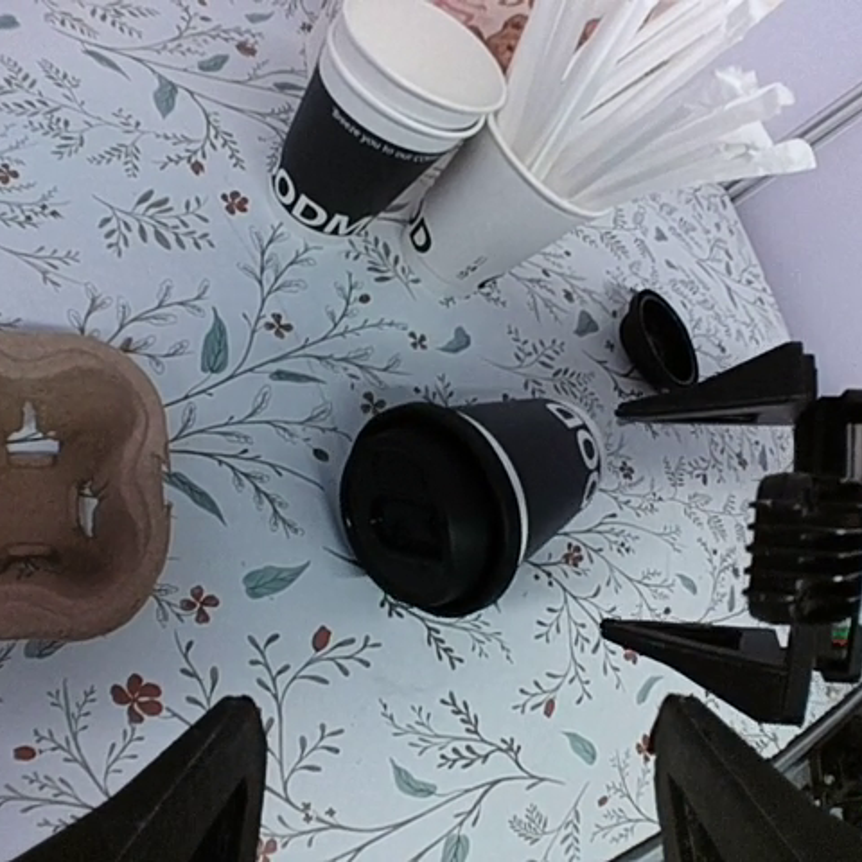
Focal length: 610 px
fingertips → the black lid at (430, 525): 137 mm.
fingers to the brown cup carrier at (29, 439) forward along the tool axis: 117 mm.
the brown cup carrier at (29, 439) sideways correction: Left 171 mm.
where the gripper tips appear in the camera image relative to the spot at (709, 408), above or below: Below.
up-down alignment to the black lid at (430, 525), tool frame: Down 47 mm.
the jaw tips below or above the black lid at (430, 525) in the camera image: Below.
